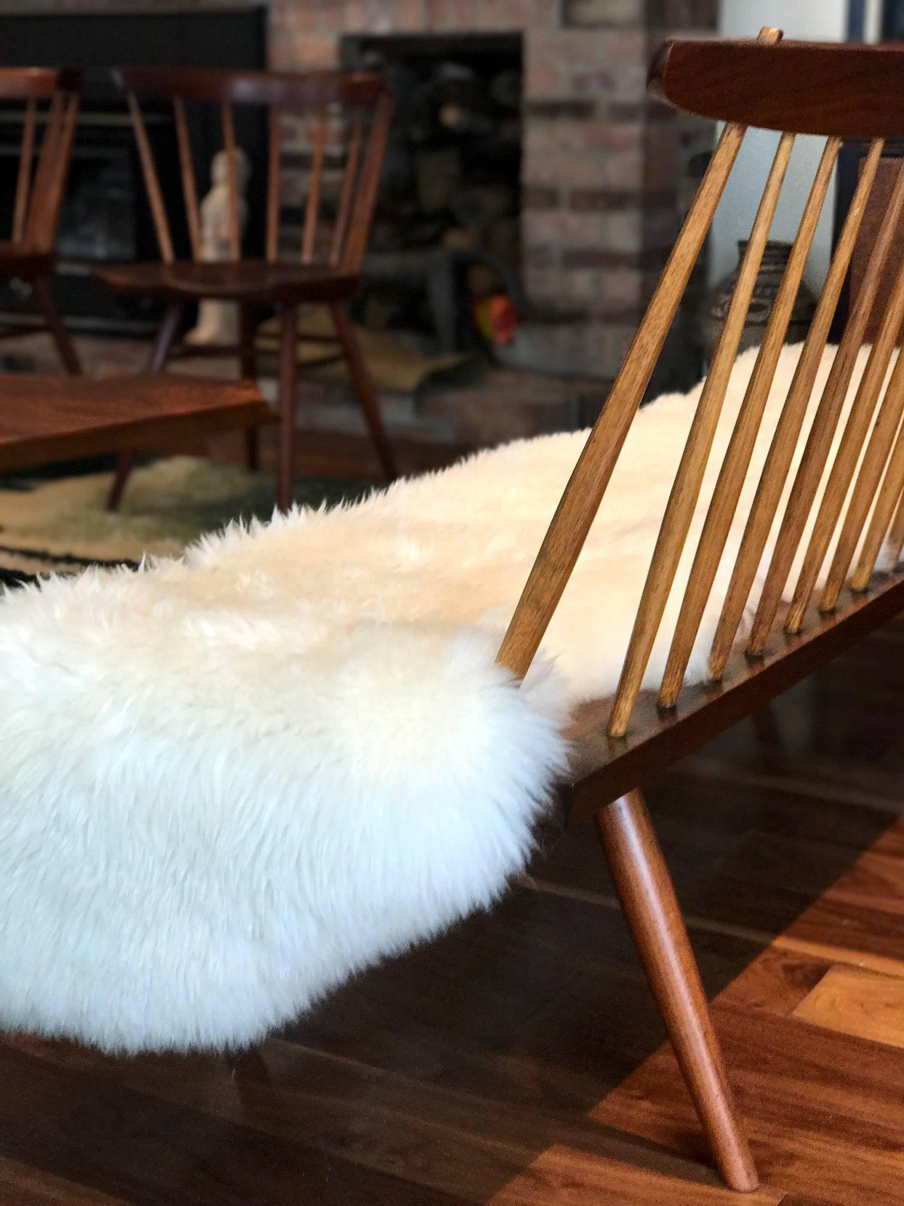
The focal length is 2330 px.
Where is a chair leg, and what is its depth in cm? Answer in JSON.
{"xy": [675, 980], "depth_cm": 195.3}
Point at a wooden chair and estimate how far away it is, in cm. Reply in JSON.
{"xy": [269, 274], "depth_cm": 329.0}
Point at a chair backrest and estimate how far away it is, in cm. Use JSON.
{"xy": [284, 97], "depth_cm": 338.6}
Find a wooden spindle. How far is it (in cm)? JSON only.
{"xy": [696, 453], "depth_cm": 187.3}
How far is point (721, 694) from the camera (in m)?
1.966
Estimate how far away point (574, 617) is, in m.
1.958
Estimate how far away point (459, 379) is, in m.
4.026
